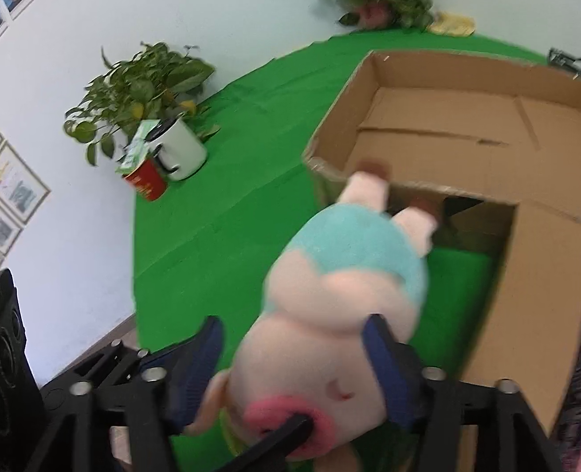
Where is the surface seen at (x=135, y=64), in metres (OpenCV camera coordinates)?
(-0.450, -0.502, 0.580)

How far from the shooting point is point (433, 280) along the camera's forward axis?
7.92 inches

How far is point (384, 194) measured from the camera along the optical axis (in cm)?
17.5

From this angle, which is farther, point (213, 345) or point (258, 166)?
point (258, 166)

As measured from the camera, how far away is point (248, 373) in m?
0.112

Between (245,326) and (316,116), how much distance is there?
37.5 centimetres

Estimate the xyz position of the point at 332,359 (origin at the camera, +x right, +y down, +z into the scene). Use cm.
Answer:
(1.8, 5.4, 10.9)

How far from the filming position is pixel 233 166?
44.1 centimetres

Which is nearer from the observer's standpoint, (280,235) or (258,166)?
(280,235)

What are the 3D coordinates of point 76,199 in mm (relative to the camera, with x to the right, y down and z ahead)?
(-845, -152, 826)

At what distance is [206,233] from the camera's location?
34.7 cm

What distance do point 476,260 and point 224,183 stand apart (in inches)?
14.10

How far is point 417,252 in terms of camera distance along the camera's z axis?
0.507ft

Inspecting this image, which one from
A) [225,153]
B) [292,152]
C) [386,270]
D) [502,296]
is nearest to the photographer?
[502,296]

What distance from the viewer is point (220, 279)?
28.6cm

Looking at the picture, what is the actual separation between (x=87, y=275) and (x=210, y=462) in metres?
1.219

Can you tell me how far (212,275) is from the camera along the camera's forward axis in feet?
0.962

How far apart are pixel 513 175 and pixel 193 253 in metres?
0.385

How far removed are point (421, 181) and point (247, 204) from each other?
21.6 centimetres

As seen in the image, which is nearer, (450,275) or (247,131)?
(450,275)

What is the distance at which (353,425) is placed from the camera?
0.340 ft

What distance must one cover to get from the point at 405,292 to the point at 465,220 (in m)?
0.092

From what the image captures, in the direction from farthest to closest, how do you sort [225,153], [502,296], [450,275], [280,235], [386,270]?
[225,153]
[280,235]
[450,275]
[386,270]
[502,296]
